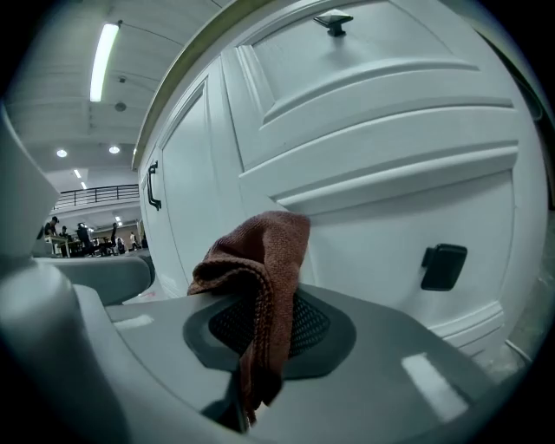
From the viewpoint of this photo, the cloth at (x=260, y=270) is 0.077 m away.
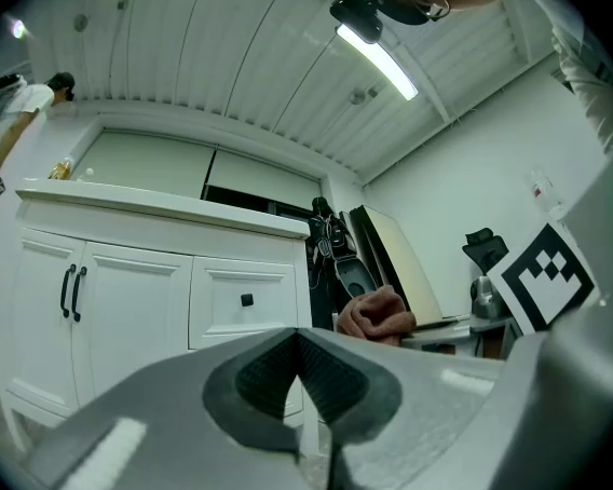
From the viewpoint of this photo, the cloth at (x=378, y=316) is 0.134 m away.
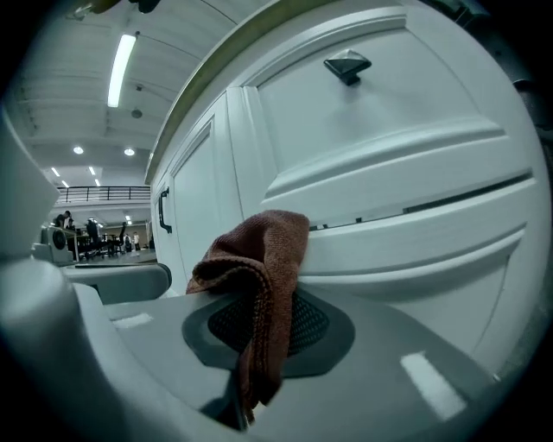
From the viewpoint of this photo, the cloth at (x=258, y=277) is 0.076 m away.
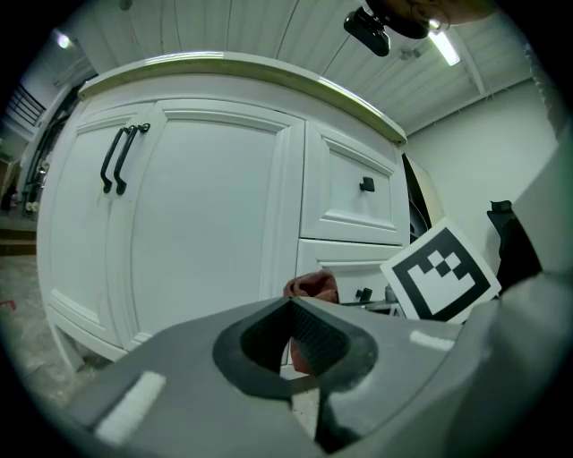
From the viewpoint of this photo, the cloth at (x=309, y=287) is 0.155 m away.
